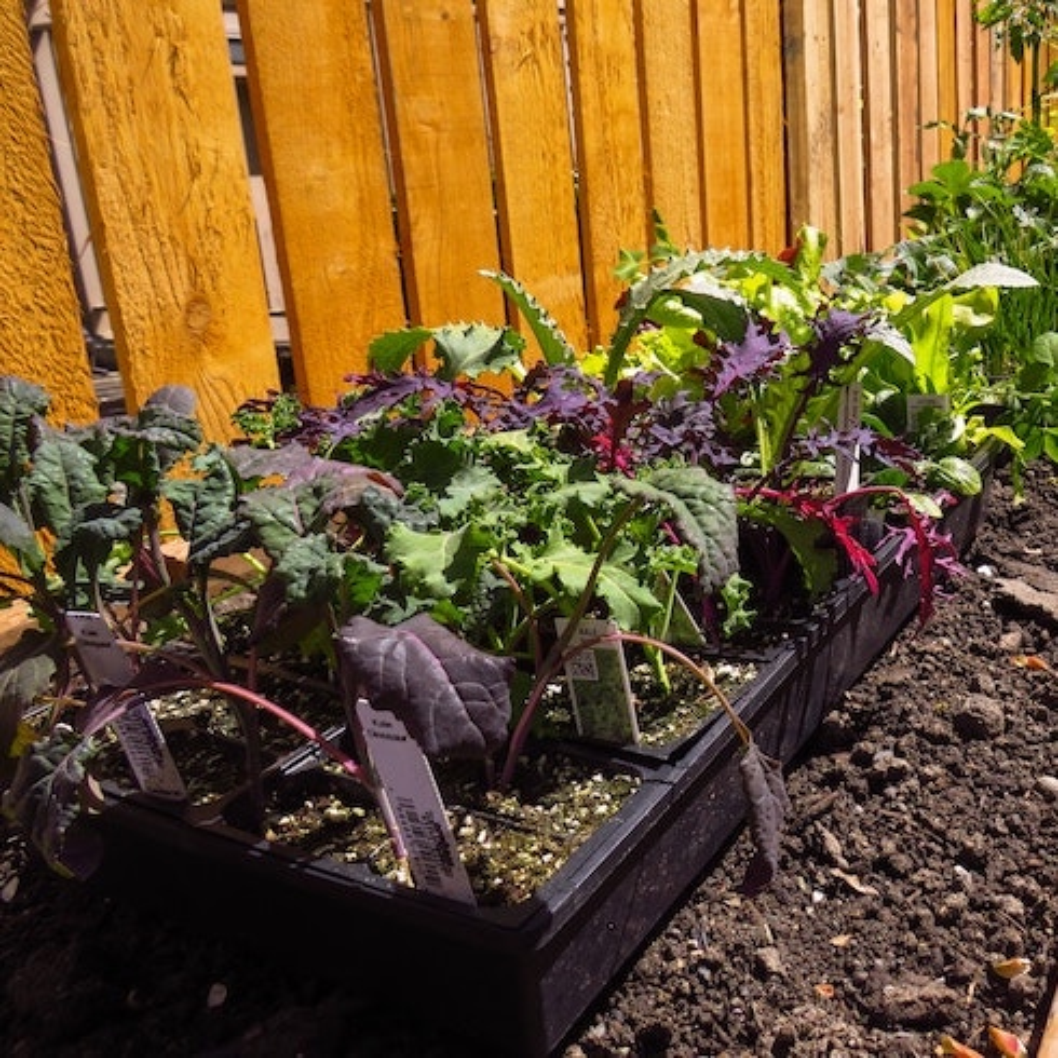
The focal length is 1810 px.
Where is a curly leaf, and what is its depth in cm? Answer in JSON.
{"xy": [430, 683], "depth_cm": 72.0}
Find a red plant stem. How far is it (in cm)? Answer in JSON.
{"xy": [253, 702], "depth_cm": 83.5}
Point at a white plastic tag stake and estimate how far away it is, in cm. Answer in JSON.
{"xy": [415, 804], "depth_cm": 77.3}
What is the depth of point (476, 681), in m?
0.726
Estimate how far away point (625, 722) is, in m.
0.910
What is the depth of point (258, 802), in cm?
87.0
